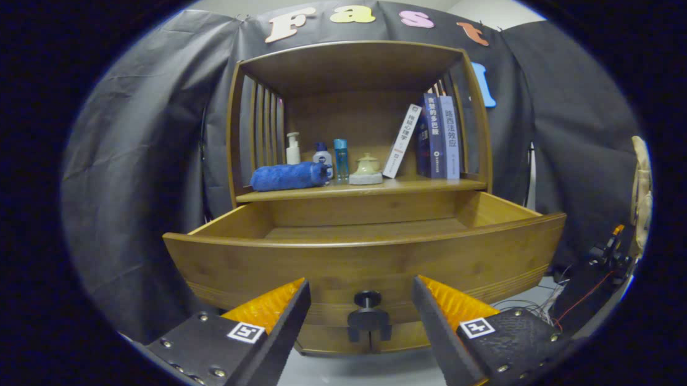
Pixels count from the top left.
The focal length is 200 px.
The range from the camera to the desk at (418, 185) is 371 millimeters.
Straight-line distance, the drawer at (362, 267) to the blue towel at (289, 176): 329 millimeters.
From the camera's viewpoint, the farther of the small pot at (366, 168) and the drawer at (362, 267) is the small pot.
Seen from the camera, of the surface at (363, 211) and the surface at (281, 281) the further one is the surface at (363, 211).
Of the surface at (192, 183) and the blue towel at (289, 176), the one sitting further away is the surface at (192, 183).
The distance from the camera to the surface at (381, 57) is 392 millimeters.
